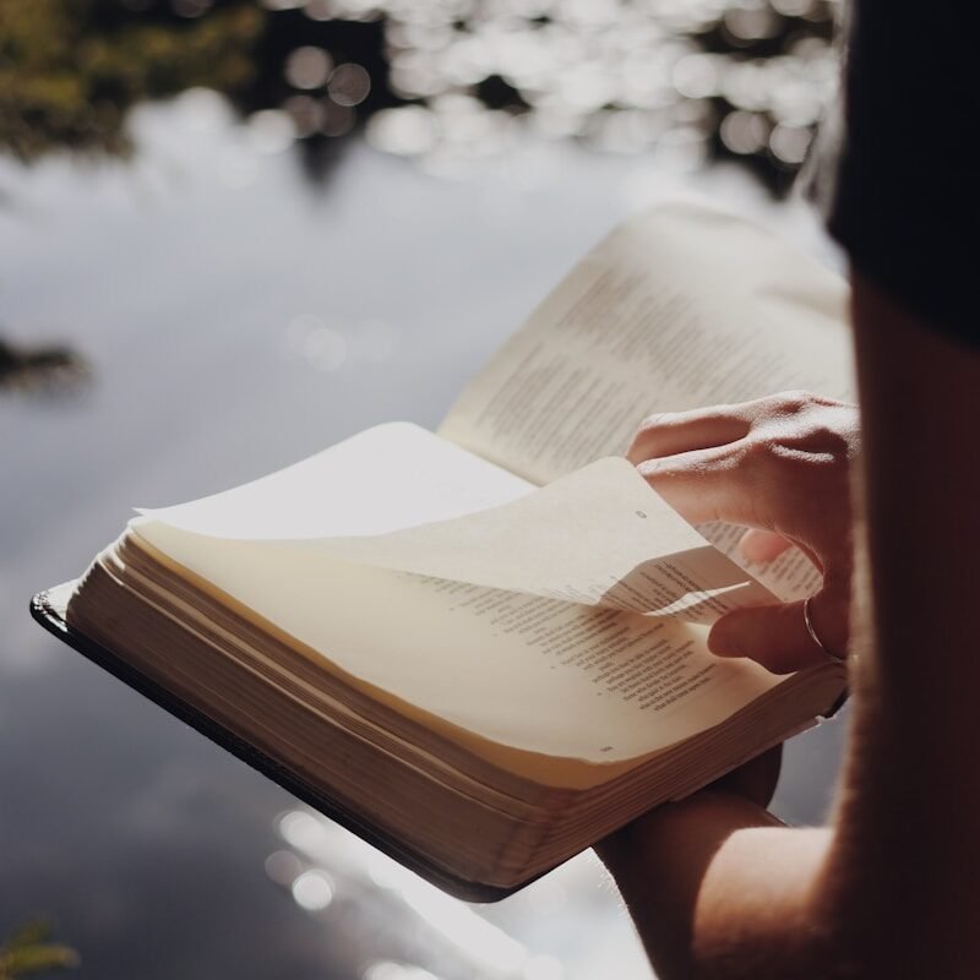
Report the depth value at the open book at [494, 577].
about 65.8 centimeters
